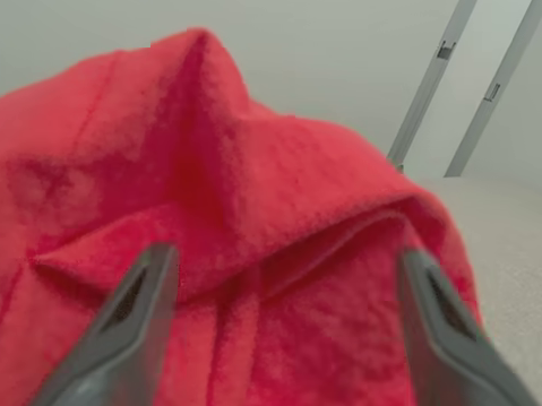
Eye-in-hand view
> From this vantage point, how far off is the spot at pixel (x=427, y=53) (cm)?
110.8 centimeters
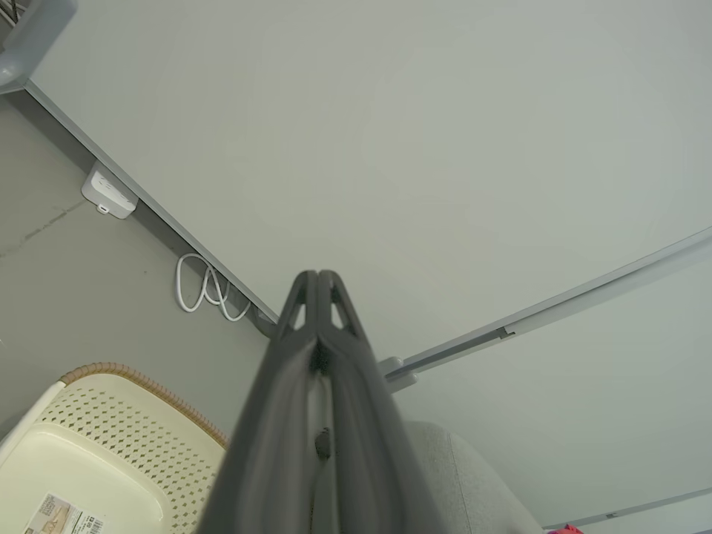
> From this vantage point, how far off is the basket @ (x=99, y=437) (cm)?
44.3 centimeters
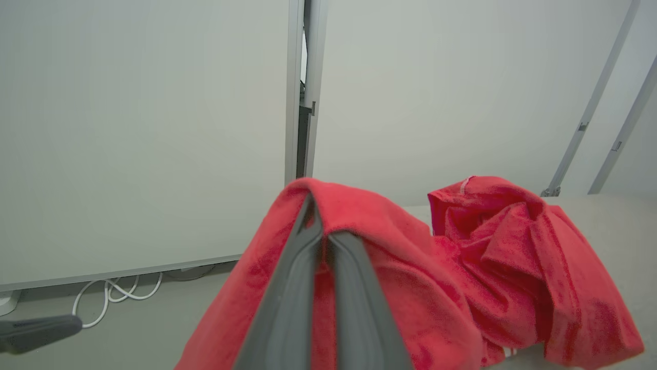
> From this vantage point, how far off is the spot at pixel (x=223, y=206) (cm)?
62.9 centimeters
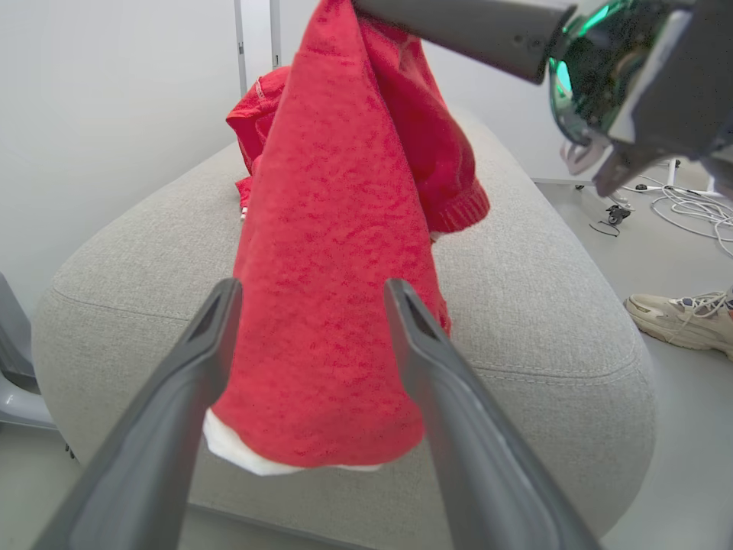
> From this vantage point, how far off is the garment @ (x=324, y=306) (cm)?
14.8 centimeters
